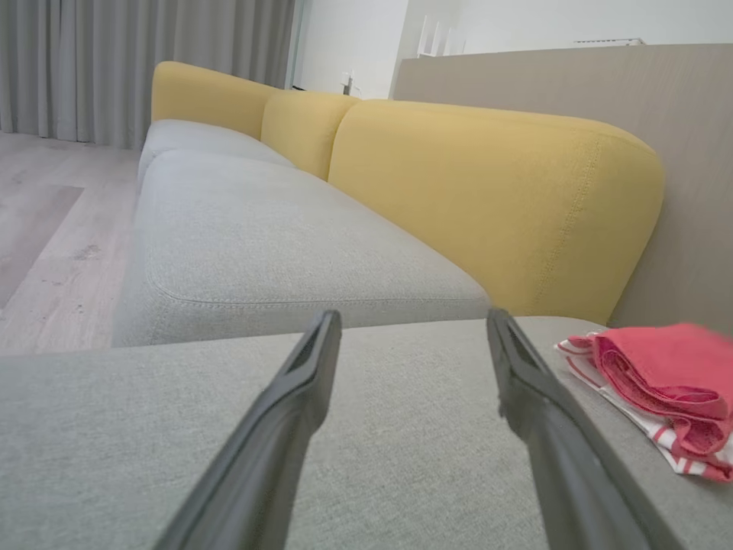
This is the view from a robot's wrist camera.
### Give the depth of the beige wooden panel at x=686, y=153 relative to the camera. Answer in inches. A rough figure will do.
Roughly 27 inches.

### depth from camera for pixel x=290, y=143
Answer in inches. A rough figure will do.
Roughly 76 inches.

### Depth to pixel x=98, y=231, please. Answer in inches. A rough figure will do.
Roughly 56 inches.

